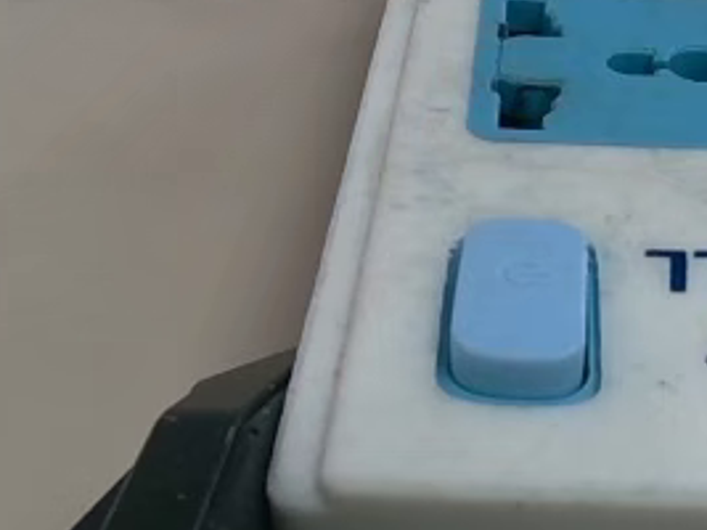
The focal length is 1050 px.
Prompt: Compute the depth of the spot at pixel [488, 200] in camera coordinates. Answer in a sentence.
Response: Seen from the camera, the spot at pixel [488, 200] lies at a depth of 3.8 in.

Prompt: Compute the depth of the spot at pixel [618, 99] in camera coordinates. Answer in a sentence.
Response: Seen from the camera, the spot at pixel [618, 99] lies at a depth of 4.2 in.

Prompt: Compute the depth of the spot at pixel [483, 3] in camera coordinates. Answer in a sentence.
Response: Seen from the camera, the spot at pixel [483, 3] lies at a depth of 5.1 in.

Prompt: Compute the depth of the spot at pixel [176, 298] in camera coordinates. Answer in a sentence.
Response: Seen from the camera, the spot at pixel [176, 298] lies at a depth of 6.0 in.

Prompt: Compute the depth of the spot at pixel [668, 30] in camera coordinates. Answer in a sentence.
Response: Seen from the camera, the spot at pixel [668, 30] lies at a depth of 4.6 in.

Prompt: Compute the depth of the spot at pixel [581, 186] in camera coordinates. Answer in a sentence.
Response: Seen from the camera, the spot at pixel [581, 186] lies at a depth of 3.8 in.

